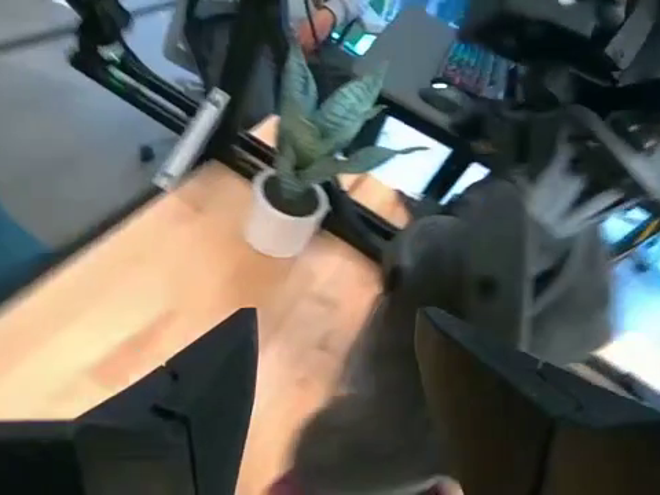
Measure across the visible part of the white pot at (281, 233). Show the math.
Real size: about 8.6 cm
Opposite edges: (252, 206), (317, 229)
Apparent size = sqrt((317 - 252)^2 + (229 - 206)^2) = 69 px
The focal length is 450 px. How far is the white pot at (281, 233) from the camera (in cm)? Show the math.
Distance = focal length * real size / apparent size = 450 * 8.6 / 69 = 56.1 cm
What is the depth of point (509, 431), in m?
0.067
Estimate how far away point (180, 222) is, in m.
0.565
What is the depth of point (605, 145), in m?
0.191
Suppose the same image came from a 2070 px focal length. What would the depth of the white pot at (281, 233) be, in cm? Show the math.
Distance = focal length * real size / apparent size = 2070 * 8.6 / 69 = 258.0 cm
